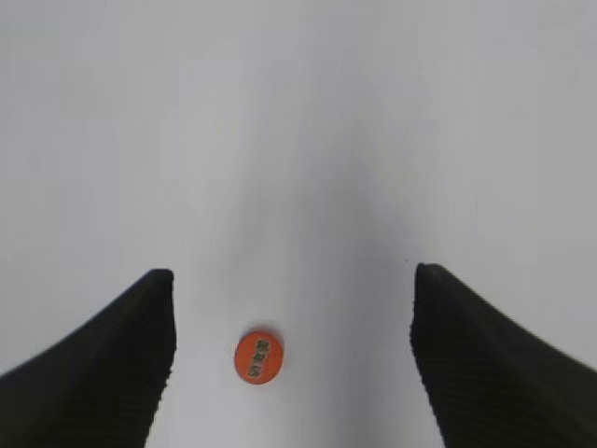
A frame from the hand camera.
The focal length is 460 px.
Q1. What's the left/right, up/down, in/out move that gets the jaws onto the orange cap at 259,354?
A1. left by 19 millimetres, down by 109 millimetres, forward by 102 millimetres

